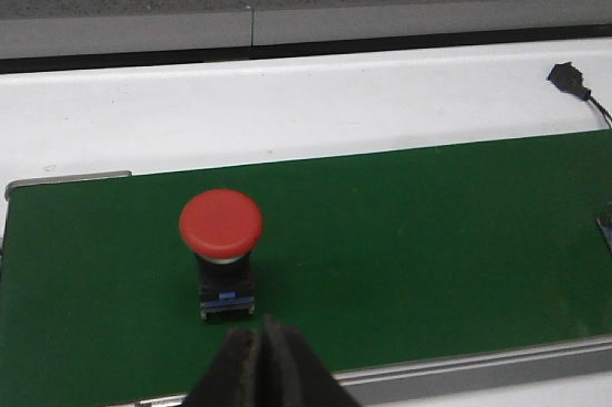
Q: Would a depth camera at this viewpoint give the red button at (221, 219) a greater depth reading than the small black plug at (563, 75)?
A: No.
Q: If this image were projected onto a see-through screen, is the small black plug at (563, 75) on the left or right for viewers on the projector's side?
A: Right.
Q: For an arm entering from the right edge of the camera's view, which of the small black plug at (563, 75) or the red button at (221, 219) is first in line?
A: The small black plug.
